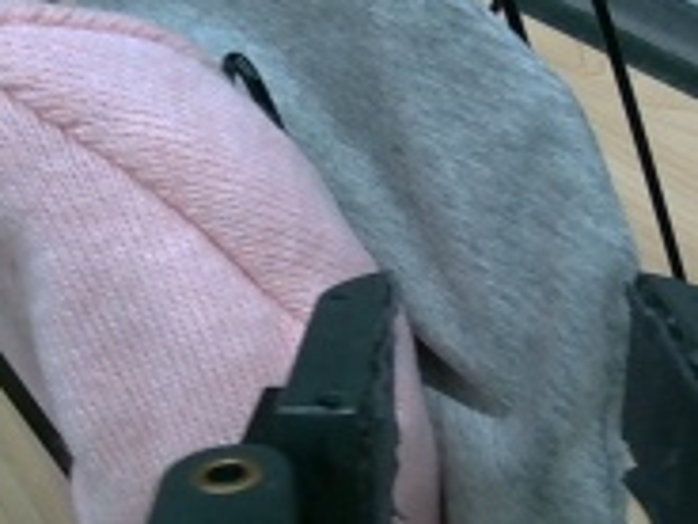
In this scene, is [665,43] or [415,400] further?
[665,43]

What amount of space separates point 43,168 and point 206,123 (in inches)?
0.98

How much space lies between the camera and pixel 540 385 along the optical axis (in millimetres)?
136

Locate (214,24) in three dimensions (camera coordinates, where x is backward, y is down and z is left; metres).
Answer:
(-0.178, -0.050, 0.027)

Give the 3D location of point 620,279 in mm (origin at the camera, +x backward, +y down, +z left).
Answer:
(-120, 3, -41)

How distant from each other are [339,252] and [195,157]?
0.027 m

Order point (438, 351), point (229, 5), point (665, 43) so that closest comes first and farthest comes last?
point (438, 351), point (229, 5), point (665, 43)

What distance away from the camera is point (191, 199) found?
0.130 metres

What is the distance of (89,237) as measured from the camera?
0.417ft

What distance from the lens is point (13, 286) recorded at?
5.43 inches

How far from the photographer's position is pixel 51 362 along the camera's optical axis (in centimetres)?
13.1

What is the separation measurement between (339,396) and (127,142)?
0.068 metres

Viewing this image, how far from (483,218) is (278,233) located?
0.033 m

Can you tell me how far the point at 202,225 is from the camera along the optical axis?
13.1 cm

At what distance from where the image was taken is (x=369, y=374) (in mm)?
81

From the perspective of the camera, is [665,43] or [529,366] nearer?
[529,366]

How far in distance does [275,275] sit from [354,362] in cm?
5.3

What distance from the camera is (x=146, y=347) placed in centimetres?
12.8

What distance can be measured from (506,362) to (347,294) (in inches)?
2.12

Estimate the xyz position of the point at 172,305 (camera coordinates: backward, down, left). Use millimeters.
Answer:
(-128, 7, 26)

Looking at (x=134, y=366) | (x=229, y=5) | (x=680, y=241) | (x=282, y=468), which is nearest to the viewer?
(x=282, y=468)

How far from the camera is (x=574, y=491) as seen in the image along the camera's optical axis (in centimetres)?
13.7

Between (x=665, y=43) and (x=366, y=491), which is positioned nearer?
(x=366, y=491)
